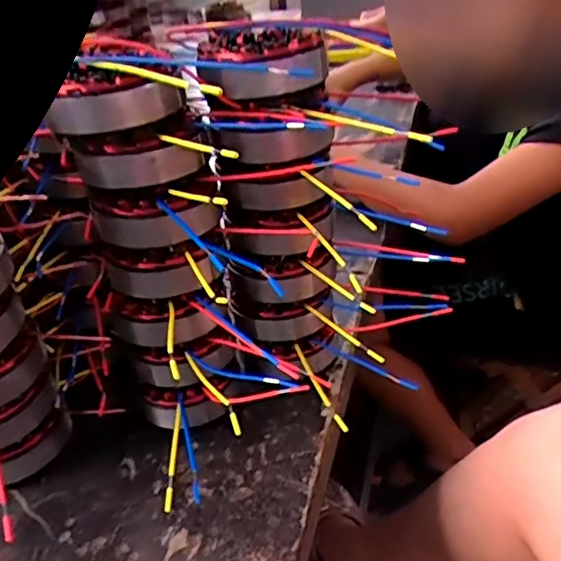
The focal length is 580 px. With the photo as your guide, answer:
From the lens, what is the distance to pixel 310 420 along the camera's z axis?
1.479 ft

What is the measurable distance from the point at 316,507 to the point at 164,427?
0.13m

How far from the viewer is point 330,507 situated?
752 millimetres

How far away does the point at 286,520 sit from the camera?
14.95 inches

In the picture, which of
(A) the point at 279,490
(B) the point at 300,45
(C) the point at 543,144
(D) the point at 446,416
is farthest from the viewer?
(D) the point at 446,416

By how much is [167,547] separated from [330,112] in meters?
0.30

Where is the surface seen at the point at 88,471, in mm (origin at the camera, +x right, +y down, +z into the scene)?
(-144, 143, 432)

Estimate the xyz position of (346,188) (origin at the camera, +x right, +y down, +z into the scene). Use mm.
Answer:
(89, -124, 778)

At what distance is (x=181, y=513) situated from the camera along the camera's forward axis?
1.288ft

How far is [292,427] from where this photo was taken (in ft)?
1.47

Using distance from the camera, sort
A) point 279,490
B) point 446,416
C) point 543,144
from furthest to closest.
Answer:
point 446,416, point 543,144, point 279,490

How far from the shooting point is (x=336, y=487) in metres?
0.80

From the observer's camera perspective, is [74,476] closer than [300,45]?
No

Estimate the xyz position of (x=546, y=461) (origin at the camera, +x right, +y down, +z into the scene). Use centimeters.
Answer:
(19.0, 12.9, 41.1)

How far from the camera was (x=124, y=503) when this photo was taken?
405mm

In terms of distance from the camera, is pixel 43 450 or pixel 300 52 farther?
pixel 43 450

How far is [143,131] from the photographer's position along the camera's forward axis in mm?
346

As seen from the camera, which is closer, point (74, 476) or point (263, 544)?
point (263, 544)

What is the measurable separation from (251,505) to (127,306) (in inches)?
6.40

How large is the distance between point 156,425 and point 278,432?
0.316 feet

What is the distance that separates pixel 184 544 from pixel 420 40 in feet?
3.31

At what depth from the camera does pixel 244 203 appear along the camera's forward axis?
16.09 inches

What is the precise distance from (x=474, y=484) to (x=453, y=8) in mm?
770
